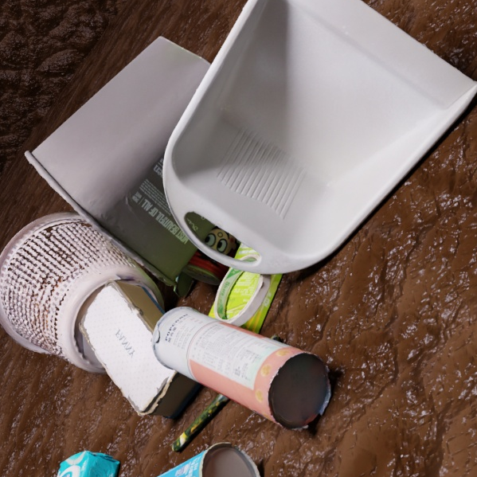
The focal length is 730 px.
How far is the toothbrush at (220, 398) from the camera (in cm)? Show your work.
Opposite edges: (280, 338), (173, 451)
Physical size across the view ≈ 16.6 cm
Size in the image = √((280 − 173)² + (451 − 338)²) = 156 px
Depth = focal length × physical size ÷ size in the image = 730 × 16.6 ÷ 156 = 77.7 cm
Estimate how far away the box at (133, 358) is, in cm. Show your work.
Opposite edges: (106, 283), (173, 417)
Physical size across the view ≈ 17.9 cm
Size in the image = √((173 − 106)² + (417 − 283)²) = 150 px
Depth = focal length × physical size ÷ size in the image = 730 × 17.9 ÷ 150 = 87.1 cm
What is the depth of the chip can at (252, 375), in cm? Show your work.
Opposite edges: (153, 334), (329, 401)
Physical size across the view ≈ 18.3 cm
Size in the image = √((329 − 153)² + (401 − 334)²) = 188 px
Depth = focal length × physical size ÷ size in the image = 730 × 18.3 ÷ 188 = 71.1 cm
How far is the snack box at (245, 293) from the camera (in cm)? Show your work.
Opposite edges: (256, 252), (226, 322)
Physical size across the view ≈ 8.8 cm
Size in the image = √((256 − 226)² + (322 − 252)²) = 76 px
Depth = focal length × physical size ÷ size in the image = 730 × 8.8 ÷ 76 = 84.5 cm
